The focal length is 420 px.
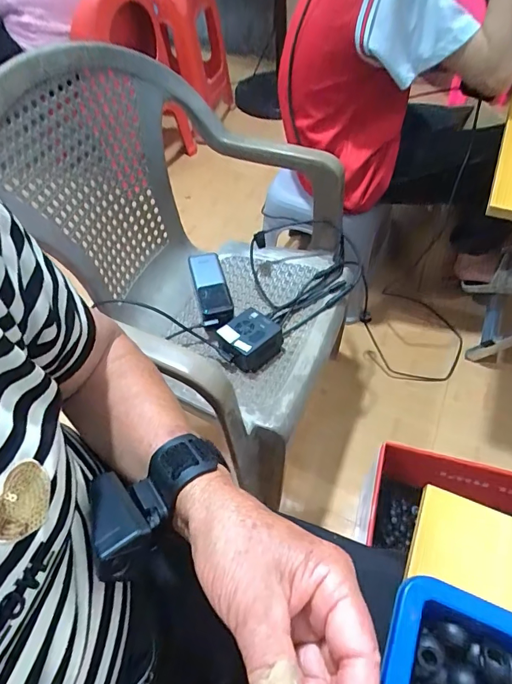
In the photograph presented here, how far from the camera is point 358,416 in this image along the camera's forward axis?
0.932m

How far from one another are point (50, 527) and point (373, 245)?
3.066 ft

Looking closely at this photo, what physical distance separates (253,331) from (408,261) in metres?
0.556

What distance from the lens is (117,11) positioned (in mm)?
1430

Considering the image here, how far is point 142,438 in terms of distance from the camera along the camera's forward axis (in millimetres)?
293

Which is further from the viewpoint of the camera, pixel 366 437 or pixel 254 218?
pixel 254 218

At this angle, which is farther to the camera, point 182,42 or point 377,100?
point 182,42

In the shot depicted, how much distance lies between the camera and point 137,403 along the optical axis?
313mm

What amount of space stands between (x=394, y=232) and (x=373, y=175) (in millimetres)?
185

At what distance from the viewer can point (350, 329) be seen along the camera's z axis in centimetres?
108.6

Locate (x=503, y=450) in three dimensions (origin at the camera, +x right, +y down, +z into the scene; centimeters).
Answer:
(52.5, 23.0, 89.9)

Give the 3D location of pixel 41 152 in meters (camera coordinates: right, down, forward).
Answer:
(-0.277, -0.245, 0.549)

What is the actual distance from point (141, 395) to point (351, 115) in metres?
0.626

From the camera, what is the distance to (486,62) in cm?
60.7

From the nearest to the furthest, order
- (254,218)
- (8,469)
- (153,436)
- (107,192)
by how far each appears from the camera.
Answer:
(8,469), (153,436), (107,192), (254,218)

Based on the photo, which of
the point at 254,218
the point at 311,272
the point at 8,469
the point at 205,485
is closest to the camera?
the point at 8,469

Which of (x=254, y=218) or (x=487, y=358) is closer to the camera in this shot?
(x=487, y=358)

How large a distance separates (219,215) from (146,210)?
3.064ft

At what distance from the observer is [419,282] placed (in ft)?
3.503

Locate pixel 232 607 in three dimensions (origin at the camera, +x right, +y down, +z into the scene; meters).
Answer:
(-0.011, 0.123, 0.197)

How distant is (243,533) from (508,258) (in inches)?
39.03

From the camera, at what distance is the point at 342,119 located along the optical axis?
73.9 cm

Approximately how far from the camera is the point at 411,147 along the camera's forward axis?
0.780 metres
